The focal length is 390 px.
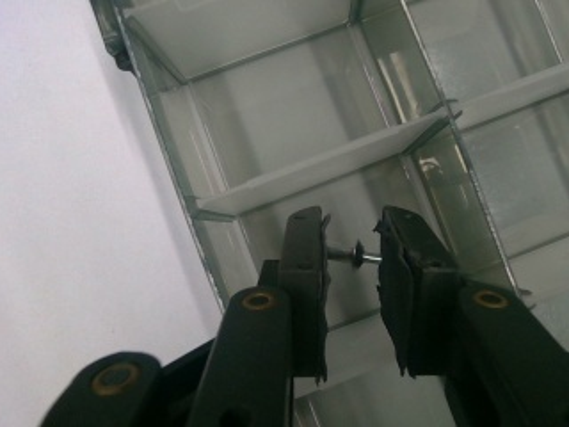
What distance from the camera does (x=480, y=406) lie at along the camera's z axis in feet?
0.191

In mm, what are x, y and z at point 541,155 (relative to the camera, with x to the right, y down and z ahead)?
(88, -20, 124)

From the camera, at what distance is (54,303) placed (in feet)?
0.448

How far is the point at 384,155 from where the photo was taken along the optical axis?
0.119m

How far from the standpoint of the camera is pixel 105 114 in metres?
0.138

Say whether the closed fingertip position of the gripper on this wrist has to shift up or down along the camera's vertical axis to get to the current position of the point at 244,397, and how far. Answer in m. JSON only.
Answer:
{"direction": "down", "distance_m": 0.016}

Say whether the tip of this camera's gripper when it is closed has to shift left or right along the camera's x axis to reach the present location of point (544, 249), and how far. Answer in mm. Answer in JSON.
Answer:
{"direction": "right", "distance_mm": 66}

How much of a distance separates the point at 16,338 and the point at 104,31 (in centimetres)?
10.4

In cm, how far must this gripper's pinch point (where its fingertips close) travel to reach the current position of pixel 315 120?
4.4

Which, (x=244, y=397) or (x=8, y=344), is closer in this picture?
(x=244, y=397)

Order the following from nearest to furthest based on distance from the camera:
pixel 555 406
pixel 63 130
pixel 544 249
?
1. pixel 555 406
2. pixel 544 249
3. pixel 63 130

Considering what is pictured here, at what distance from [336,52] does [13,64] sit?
4.41 inches

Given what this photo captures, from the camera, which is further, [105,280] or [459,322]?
[105,280]

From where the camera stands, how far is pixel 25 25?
0.467 feet

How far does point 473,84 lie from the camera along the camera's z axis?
5.01 inches

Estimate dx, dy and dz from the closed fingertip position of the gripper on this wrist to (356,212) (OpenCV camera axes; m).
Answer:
(0.005, -0.007, 0.017)

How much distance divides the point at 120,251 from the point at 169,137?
0.184ft

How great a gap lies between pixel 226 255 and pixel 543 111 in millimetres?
118

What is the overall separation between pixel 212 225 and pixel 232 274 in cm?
1.9

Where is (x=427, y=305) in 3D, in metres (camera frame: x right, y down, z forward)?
(0.027, 0.017, 0.070)

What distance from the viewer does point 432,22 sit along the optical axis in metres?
0.129

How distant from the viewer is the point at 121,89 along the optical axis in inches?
5.45

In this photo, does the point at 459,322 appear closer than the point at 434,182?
Yes

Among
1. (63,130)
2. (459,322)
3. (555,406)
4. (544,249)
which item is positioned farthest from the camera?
(63,130)

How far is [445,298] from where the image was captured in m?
0.069

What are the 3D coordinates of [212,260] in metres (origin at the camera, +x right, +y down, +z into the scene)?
(-0.017, 0.011, 0.094)

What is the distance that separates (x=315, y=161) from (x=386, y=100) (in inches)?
2.16
